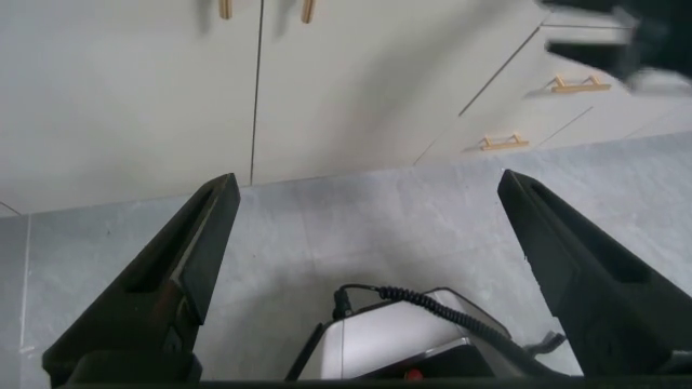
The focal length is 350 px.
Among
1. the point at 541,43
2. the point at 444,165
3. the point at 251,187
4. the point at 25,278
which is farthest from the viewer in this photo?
the point at 444,165

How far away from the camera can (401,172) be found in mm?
981

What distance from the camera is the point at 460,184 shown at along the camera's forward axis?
1015 millimetres

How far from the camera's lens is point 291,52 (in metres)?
0.423

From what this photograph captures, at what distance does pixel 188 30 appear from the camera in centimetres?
35.9

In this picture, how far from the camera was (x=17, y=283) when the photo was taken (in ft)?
2.023

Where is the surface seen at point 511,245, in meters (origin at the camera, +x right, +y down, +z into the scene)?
(0.466, 0.128, 0.985)

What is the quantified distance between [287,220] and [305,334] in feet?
0.843

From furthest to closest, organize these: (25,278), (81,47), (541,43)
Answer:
(25,278) > (541,43) > (81,47)

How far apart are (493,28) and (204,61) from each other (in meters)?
0.373

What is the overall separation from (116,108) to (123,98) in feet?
0.072

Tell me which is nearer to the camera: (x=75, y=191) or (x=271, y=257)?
(x=75, y=191)

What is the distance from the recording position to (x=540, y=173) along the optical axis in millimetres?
1132

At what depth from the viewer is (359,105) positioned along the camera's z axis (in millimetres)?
565

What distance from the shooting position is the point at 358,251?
0.855 meters

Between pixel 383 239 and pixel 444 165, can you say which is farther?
pixel 444 165

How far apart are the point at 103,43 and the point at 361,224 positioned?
648 millimetres

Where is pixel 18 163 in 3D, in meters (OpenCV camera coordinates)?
(-0.440, -0.049, 0.472)

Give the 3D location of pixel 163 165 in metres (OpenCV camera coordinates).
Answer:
(-0.297, -0.056, 0.577)

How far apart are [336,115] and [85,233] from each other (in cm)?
55.9

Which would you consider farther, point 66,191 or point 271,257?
point 271,257

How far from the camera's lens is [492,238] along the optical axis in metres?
0.976

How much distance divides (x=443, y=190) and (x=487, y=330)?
0.466 meters
